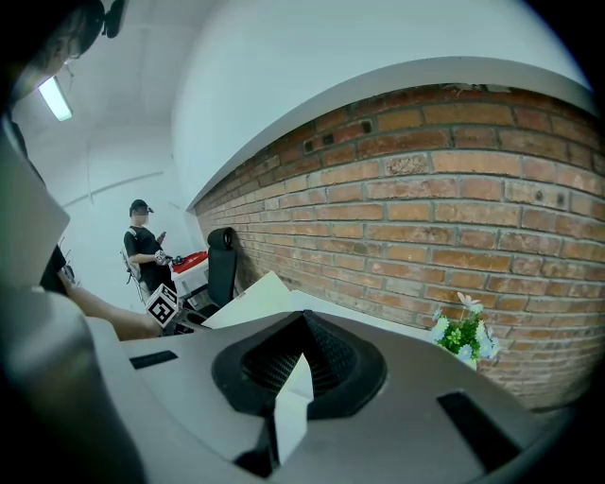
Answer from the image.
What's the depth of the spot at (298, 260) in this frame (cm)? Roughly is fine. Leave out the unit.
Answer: 67
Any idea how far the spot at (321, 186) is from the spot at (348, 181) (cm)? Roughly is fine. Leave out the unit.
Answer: 10
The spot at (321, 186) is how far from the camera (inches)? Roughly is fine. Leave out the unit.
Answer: 18
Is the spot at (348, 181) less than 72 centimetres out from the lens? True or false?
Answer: True.
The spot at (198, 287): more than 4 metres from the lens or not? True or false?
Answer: False.
